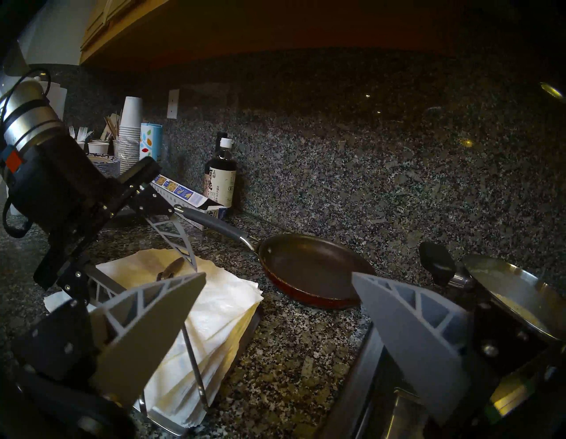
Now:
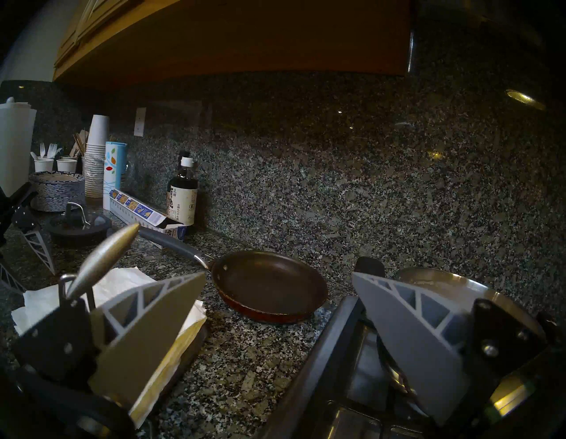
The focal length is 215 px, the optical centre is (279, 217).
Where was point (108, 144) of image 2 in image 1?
[143, 126]
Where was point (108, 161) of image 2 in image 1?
[144, 143]
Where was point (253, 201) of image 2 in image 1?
[292, 184]
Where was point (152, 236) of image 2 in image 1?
[196, 216]
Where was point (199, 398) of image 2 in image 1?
[259, 385]
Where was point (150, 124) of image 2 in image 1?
[184, 105]
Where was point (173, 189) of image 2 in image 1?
[212, 170]
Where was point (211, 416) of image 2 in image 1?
[274, 405]
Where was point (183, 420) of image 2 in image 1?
[245, 410]
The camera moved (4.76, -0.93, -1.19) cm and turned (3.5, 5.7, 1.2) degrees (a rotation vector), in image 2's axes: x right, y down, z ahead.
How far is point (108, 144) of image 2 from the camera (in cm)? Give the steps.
In image 1: (143, 126)
Lens distortion: too large to triangulate
Estimated depth ≈ 58.0 cm
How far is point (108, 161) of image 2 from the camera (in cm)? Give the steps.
In image 1: (144, 143)
Lens distortion: too large to triangulate
Estimated depth ≈ 59.1 cm
